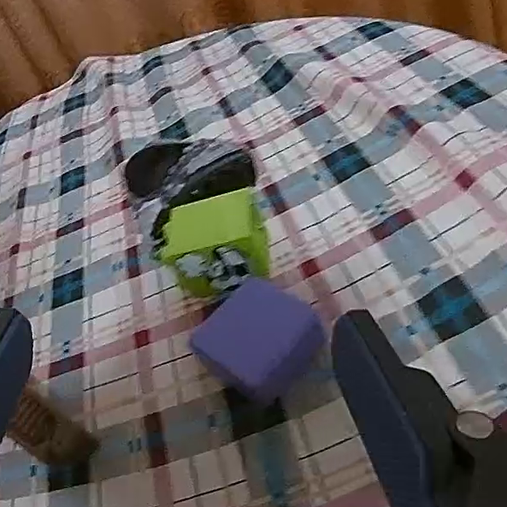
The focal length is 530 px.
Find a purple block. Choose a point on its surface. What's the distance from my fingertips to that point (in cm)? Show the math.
Where the fingertips would meet: pixel (183, 323), depth ≈ 12.9 cm
Purple block: pixel (261, 339), depth ≈ 18.4 cm
Ahead = object depth − fingertip depth = 18.4 − 12.9 = 5.5 cm
Right of the fingertips ≈ 2.9 cm
Down from the fingertips ≈ 2.2 cm
Straight-line distance = √(ahead² + right² + down²) = √(5.5² + 2.9² + 2.2²) = 6.6 cm
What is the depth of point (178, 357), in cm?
21.5
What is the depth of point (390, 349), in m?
0.09
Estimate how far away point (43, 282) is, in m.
0.29
